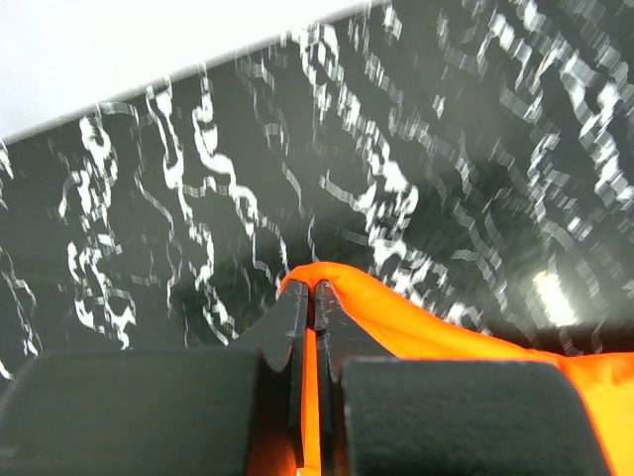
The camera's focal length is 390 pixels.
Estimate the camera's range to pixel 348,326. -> 10.1 centimetres
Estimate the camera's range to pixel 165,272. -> 35.2 centimetres
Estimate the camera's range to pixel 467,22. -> 38.3 centimetres
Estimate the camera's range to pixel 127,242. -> 35.8 centimetres
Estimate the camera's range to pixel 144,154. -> 37.2 centimetres
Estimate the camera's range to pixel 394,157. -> 36.2 centimetres
